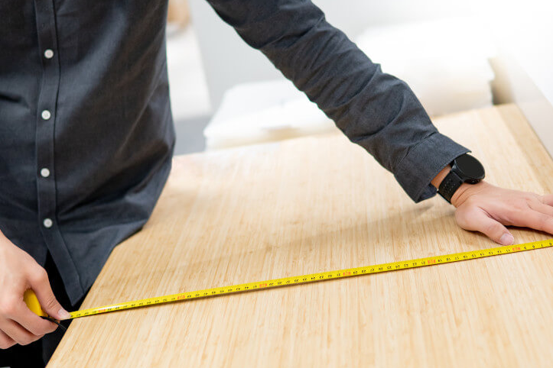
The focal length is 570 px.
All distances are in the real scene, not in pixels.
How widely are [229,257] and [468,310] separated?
47 centimetres

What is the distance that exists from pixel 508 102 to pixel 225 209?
0.98 m

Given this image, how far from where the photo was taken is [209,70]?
238 centimetres

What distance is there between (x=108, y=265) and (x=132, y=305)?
0.66ft

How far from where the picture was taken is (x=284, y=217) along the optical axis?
49.7 inches

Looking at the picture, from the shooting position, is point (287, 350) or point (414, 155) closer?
point (287, 350)

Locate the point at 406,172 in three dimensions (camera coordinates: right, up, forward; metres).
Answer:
(0.25, 0.02, 1.12)

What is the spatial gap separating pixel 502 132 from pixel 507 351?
0.83 meters

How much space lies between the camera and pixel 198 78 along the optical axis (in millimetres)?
4136

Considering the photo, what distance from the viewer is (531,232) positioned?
1010 mm

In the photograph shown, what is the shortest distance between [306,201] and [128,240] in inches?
16.3

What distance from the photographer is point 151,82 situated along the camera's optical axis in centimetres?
127

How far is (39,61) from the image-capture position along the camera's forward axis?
1173 mm

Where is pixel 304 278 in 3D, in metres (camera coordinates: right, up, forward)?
(0.05, -0.17, 1.01)

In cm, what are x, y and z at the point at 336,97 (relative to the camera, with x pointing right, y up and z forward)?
(12, 18, 116)

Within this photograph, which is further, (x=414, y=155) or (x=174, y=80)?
(x=174, y=80)

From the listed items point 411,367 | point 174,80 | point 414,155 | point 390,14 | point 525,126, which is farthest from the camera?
point 174,80

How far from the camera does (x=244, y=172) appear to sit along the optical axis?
1.55m

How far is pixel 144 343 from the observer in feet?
3.06

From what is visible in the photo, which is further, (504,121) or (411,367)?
(504,121)

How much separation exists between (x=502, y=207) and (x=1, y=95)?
1011 millimetres

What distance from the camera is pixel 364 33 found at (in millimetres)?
2094

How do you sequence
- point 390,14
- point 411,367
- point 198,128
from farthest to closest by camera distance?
point 198,128
point 390,14
point 411,367
